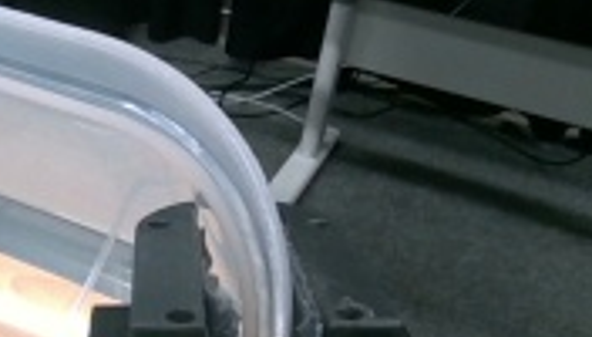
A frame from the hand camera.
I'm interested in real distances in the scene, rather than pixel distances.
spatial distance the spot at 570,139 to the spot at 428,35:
0.6 m
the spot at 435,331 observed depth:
1.3 m
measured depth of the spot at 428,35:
1.5 m
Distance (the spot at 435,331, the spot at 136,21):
1.2 m
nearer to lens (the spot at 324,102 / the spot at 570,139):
The spot at 324,102
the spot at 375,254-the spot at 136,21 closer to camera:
The spot at 375,254
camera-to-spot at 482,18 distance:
1.8 m
